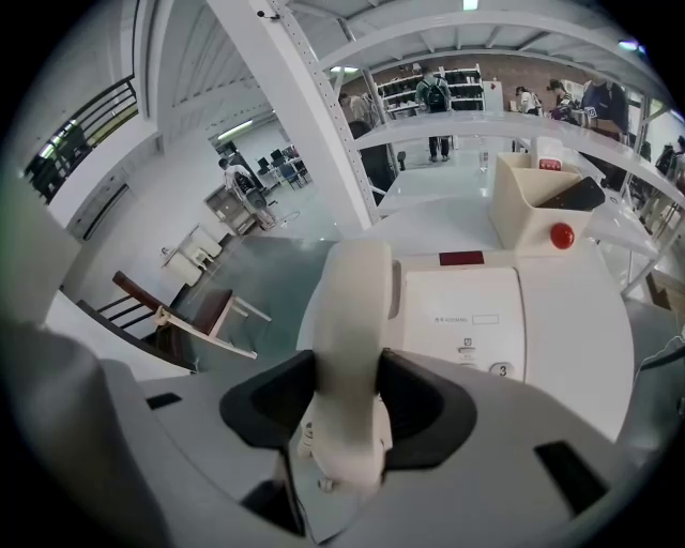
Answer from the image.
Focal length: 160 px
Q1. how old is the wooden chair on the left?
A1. can't tell from the photo

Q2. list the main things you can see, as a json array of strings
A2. ["white appliance", "beige container with a red round part", "wooden chair", "white sink", "white pillar", "shelves", "people", "black gripper parts"]

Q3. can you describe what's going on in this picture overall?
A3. it's a wide fisheye view of a large, bright indoor space with white walls and pillars, and gripper parts in the foreground. a white appliance and a beige container sit just ahead, with a wooden chair off to the left. several people are standing around in the background near shelves and other furniture.

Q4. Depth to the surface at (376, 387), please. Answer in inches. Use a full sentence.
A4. The range from the camera to the surface at (376, 387) is 3.4 inches.

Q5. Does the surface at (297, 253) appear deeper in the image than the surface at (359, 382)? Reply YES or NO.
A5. YES.

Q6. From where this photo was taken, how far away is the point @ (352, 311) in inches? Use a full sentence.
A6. In camera coordinates, the point @ (352, 311) has a depth of 3.7 inches.

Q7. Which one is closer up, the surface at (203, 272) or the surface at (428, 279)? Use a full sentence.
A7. The nearer to the camera, of the surface at (203, 272) and the surface at (428, 279), is the surface at (428, 279).

